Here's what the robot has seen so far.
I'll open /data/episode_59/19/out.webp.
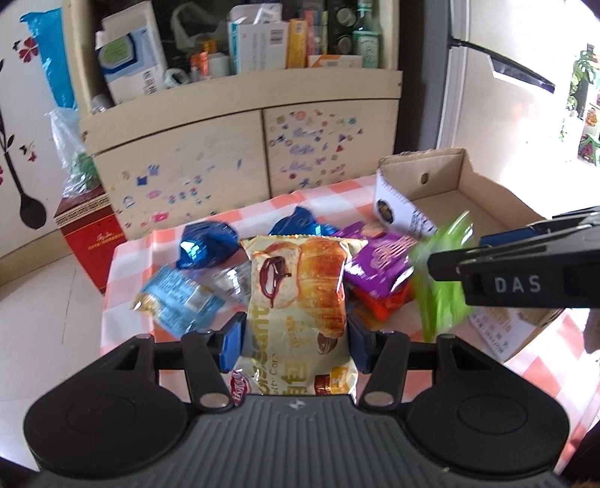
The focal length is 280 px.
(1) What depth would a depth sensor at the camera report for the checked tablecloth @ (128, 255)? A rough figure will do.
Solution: ~15 inches
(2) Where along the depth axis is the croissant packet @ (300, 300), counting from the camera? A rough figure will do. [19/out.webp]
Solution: ~5 inches
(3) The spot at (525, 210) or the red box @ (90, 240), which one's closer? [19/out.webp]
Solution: the spot at (525, 210)
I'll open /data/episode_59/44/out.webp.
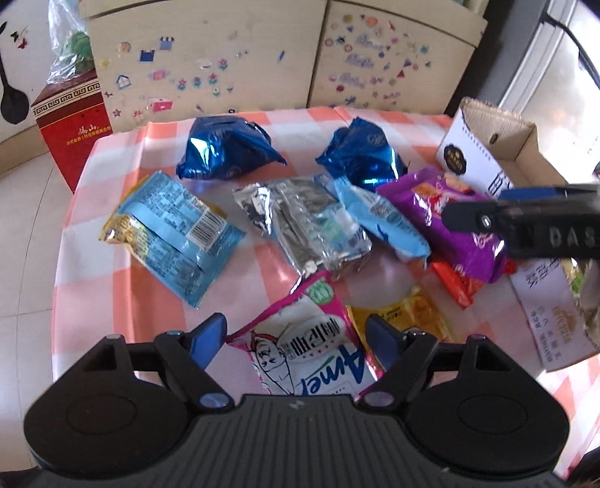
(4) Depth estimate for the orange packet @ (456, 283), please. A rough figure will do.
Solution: ~7 inches
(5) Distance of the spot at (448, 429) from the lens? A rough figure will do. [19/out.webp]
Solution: ~2 inches
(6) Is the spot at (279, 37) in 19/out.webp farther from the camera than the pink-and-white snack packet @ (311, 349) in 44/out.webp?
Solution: yes
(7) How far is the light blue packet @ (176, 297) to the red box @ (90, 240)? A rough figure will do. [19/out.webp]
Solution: ~18 inches
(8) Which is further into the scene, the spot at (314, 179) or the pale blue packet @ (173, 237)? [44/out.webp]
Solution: the spot at (314, 179)
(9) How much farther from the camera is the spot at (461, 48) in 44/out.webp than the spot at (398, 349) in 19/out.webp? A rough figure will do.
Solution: 8 inches
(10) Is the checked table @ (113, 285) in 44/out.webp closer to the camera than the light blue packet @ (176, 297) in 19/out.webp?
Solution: yes
